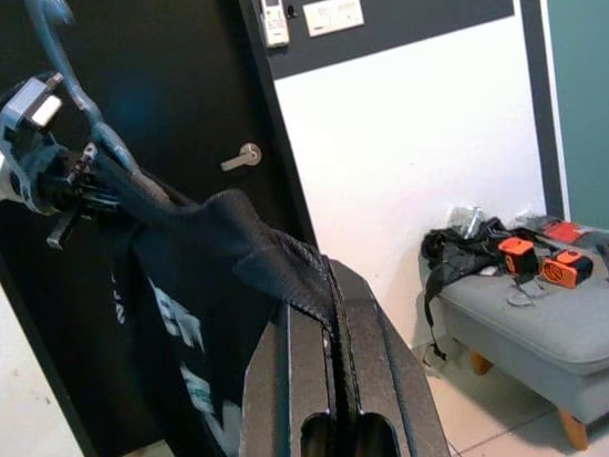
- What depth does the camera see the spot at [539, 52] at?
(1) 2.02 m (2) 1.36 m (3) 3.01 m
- 2
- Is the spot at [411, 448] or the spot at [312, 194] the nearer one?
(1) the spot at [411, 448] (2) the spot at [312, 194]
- 1
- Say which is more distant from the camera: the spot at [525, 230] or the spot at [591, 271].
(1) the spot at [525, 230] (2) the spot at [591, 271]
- 1
